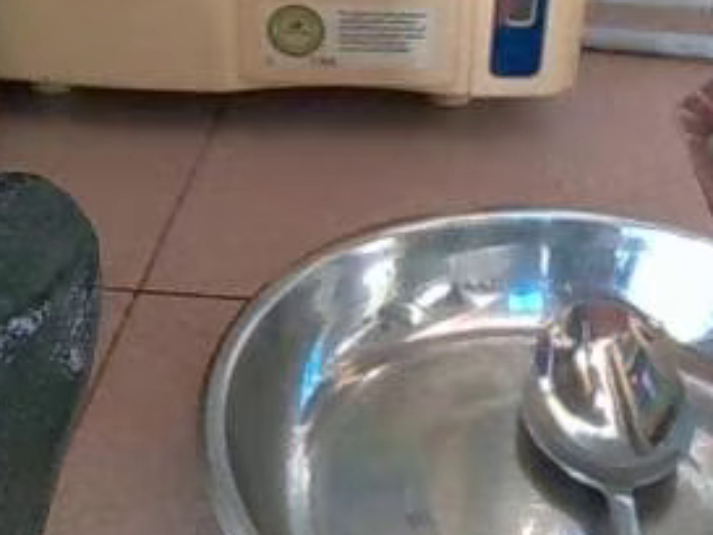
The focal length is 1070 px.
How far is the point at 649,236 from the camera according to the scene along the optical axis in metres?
0.281

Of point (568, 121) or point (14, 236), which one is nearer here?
point (14, 236)

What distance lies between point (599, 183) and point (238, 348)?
0.181 metres

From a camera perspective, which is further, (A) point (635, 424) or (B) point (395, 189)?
(B) point (395, 189)

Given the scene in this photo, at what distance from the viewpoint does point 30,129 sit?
15.28 inches

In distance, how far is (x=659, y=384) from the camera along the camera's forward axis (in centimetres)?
26.0

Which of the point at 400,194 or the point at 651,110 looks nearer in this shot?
the point at 400,194

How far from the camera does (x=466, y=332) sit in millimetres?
276

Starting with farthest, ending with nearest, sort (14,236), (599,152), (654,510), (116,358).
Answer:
(599,152), (116,358), (654,510), (14,236)

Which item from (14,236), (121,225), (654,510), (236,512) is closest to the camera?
(14,236)

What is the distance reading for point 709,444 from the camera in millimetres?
261

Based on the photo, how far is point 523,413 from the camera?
0.857 feet

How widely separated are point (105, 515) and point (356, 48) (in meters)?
0.194

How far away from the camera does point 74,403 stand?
0.093m

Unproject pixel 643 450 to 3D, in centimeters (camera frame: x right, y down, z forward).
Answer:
(6.7, 4.3, 24.8)

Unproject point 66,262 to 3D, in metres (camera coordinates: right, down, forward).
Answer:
(-0.025, 0.000, 0.089)

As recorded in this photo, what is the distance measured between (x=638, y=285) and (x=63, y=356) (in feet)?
0.715

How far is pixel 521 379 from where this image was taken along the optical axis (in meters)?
0.271

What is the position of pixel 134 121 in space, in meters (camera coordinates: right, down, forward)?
(-0.085, -0.056, 0.397)

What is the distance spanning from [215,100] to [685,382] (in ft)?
0.724

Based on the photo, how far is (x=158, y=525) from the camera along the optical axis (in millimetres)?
238

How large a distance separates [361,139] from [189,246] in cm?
9.2

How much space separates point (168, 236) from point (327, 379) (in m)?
0.104
